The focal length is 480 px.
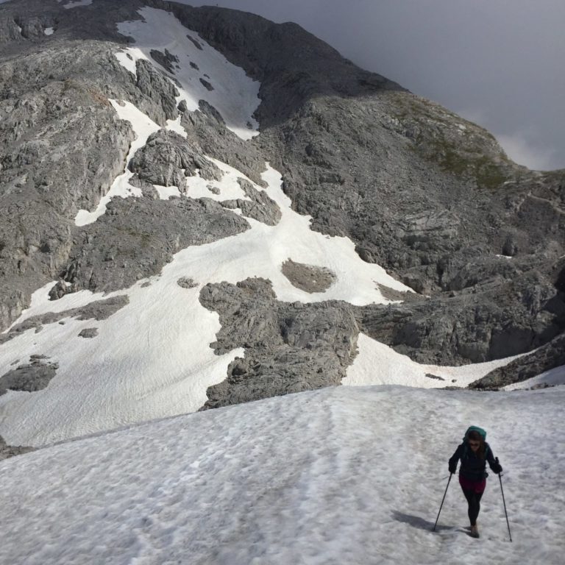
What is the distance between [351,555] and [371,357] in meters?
46.0

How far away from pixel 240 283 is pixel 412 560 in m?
52.7

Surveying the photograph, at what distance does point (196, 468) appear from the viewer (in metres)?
15.7

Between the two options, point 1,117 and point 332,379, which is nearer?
point 332,379

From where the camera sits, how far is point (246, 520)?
1160 centimetres

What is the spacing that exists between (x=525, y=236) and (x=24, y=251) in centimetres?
7610

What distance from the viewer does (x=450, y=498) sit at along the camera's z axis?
467 inches

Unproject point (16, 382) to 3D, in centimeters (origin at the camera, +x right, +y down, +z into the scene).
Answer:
(-2578, 966, 4606)

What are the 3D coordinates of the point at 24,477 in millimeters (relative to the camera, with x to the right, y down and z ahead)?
(-10202, 7699, 18797)

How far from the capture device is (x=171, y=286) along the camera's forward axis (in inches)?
2327

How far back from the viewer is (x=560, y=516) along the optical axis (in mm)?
10344

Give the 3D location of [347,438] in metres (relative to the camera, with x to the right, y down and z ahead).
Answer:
(2.17, 5.21, 15.84)

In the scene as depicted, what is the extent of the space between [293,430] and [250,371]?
94.2 ft

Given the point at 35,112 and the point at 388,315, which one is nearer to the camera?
the point at 388,315

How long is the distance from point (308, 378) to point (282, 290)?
848 inches

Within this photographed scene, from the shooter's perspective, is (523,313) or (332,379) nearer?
(332,379)

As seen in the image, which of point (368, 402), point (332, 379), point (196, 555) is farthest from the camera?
point (332, 379)

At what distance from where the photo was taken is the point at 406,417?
59.8 feet

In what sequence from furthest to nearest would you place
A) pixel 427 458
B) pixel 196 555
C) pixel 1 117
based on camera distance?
pixel 1 117
pixel 427 458
pixel 196 555

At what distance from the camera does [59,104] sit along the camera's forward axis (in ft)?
262

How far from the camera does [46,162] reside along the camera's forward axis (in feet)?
236

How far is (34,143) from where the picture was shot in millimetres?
73375

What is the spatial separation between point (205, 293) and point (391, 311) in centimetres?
2310
